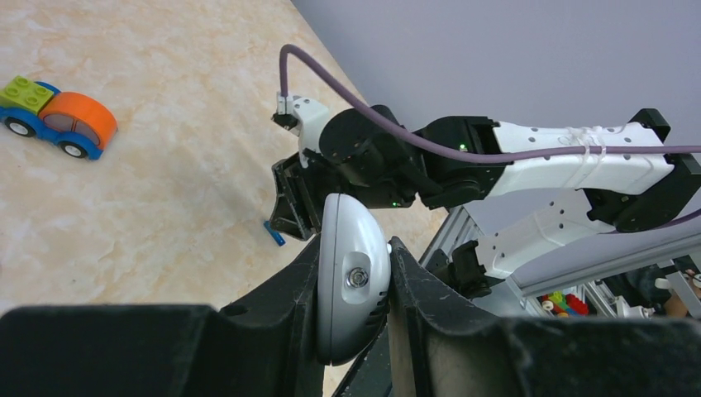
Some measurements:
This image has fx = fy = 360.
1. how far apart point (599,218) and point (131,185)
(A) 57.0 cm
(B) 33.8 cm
(A)
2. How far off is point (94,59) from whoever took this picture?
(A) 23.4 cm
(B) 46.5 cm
(B)
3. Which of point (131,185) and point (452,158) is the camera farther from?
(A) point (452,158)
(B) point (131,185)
(B)
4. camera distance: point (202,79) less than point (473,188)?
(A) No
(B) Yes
(A)
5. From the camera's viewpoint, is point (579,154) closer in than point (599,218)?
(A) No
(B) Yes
(B)
